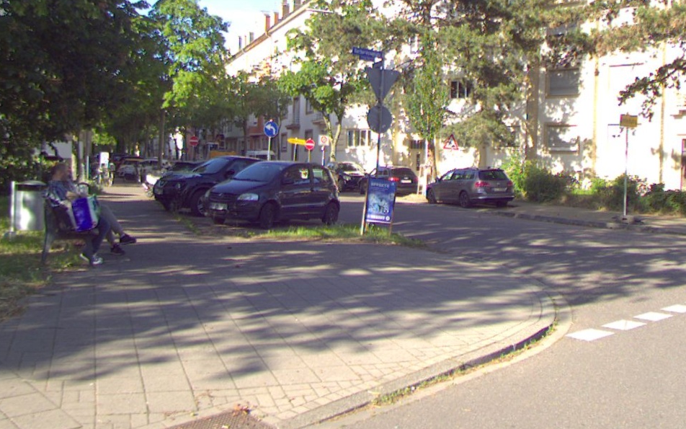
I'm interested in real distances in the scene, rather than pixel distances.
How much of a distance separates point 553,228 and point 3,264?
1366 centimetres

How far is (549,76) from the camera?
41948mm

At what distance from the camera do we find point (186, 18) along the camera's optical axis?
43214 mm

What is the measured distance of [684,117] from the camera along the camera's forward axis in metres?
36.9

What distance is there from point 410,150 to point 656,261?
3777cm

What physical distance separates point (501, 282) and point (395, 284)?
1859mm

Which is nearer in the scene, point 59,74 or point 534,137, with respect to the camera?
point 59,74

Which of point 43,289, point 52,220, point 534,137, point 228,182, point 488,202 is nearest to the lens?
point 43,289

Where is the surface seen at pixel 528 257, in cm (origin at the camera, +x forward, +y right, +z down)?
(1294, 330, 72)

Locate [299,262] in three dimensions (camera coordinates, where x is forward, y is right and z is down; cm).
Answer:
(1009, -62, 64)

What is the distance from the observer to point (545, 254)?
1336 centimetres

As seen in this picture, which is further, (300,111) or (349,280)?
(300,111)

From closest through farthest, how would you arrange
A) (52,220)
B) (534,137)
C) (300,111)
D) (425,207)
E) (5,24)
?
1. (52,220)
2. (5,24)
3. (425,207)
4. (534,137)
5. (300,111)

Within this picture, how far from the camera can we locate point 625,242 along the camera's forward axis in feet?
49.8

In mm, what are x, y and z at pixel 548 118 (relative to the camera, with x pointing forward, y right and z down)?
(42136, 12095, -5460)

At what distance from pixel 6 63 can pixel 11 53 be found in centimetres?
19

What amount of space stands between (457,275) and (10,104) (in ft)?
31.6

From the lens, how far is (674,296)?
29.7 ft

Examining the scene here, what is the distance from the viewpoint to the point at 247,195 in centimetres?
1546

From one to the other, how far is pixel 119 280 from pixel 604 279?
6772 millimetres

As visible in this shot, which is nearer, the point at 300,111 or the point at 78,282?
the point at 78,282

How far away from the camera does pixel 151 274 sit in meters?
8.30

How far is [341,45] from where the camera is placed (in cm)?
3695
